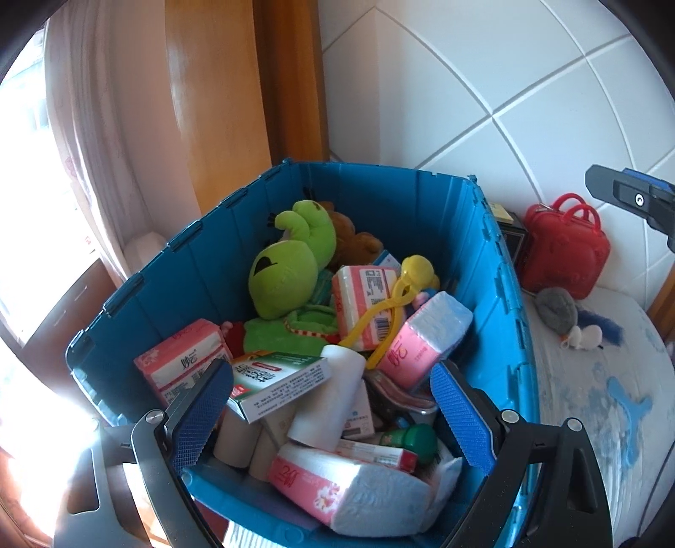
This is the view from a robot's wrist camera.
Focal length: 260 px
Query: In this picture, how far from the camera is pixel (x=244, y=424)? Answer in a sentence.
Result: In camera coordinates, pixel (x=244, y=424) has a depth of 0.250 meters.
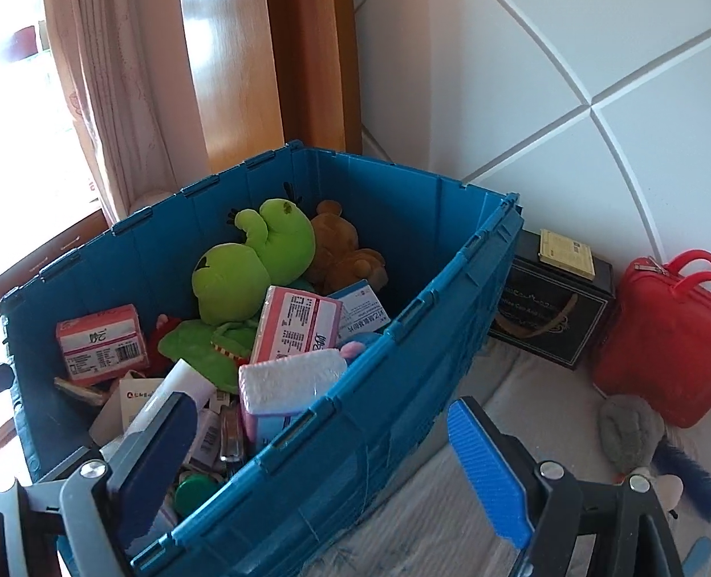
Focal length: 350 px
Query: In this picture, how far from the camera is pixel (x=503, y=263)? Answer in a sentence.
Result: In camera coordinates, pixel (x=503, y=263) has a depth of 0.363 meters.
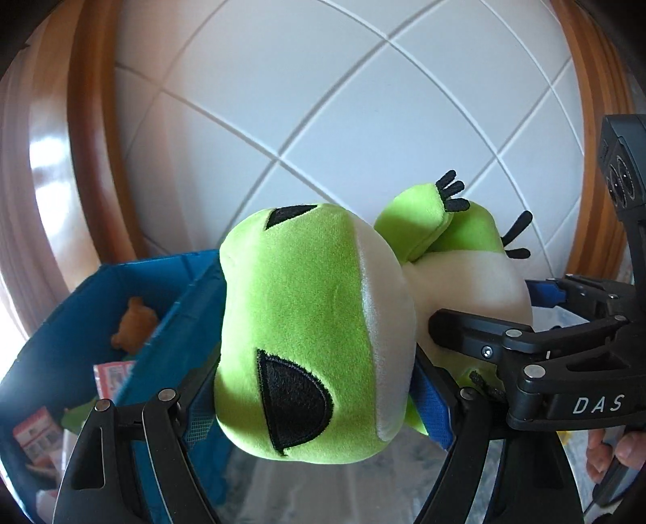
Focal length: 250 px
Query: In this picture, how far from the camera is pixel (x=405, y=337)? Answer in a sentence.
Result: In camera coordinates, pixel (x=405, y=337) has a depth of 0.088 meters.
